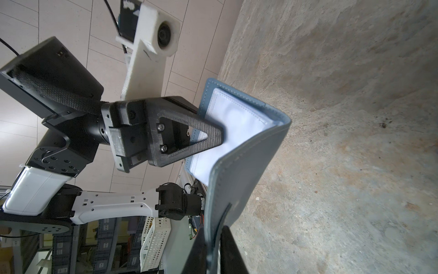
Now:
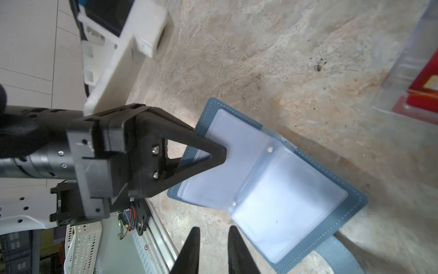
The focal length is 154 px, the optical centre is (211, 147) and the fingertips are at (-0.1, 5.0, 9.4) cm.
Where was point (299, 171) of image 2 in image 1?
[363, 208]
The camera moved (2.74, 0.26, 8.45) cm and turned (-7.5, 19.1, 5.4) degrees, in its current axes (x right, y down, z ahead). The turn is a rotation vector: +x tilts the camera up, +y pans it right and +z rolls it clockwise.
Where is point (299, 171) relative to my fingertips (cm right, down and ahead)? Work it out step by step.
Match in image 1: (363, 208)
Lens distortion: small, but non-square pixels can throw off triangulation
Depth ~ 14.2 cm
Right of the camera = (x - centre x) * depth / focal length = (299 - 211) * 14.2 / 154 = 8.1 cm
Down from the camera = (y - centre y) * depth / focal length = (171 - 147) * 14.2 / 154 = 2.2 cm
From the fingertips = (right, down, depth) - fingertips = (8.1, 2.2, 14.2) - (-0.1, 5.0, 9.4) = (8.2, -2.8, 4.8) cm
Would closing now pinch that exact spot? no
